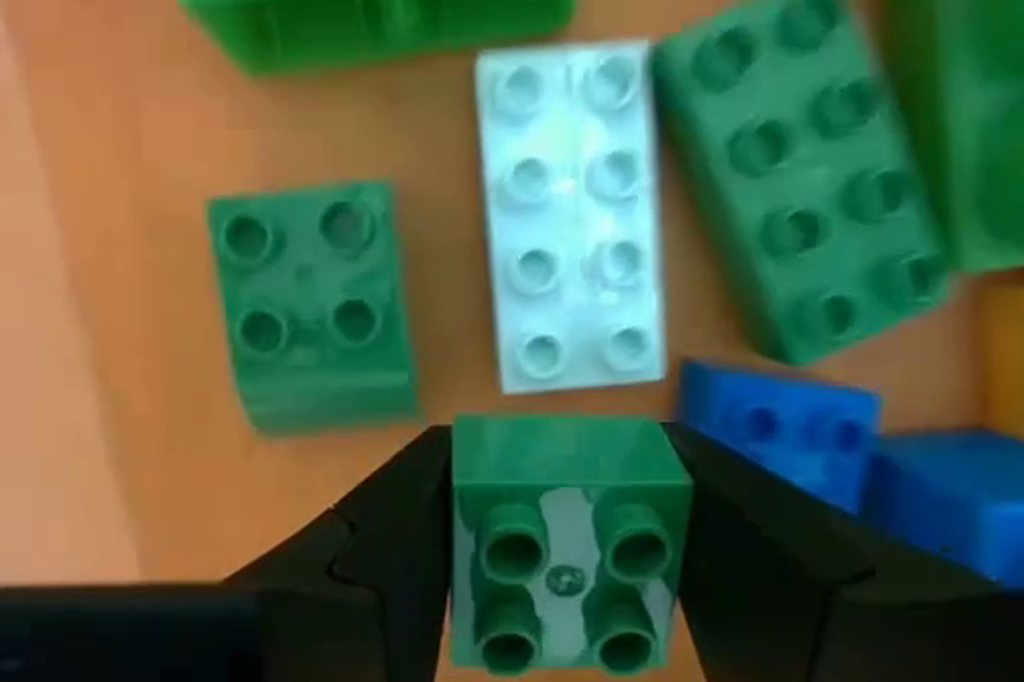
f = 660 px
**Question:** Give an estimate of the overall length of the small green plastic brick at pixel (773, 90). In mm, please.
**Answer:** 61 mm

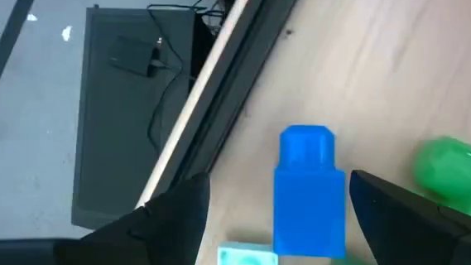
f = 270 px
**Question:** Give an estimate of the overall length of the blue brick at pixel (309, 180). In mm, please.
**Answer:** 55 mm

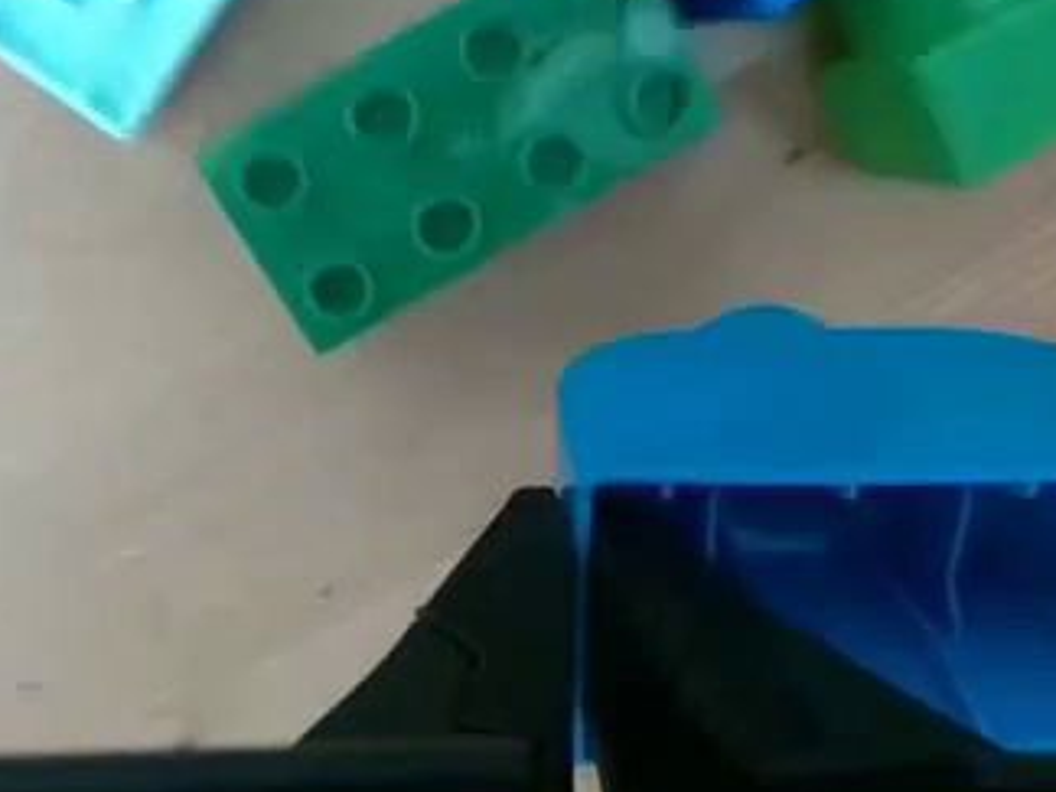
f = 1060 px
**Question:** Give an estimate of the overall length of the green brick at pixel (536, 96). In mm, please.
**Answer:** 62 mm

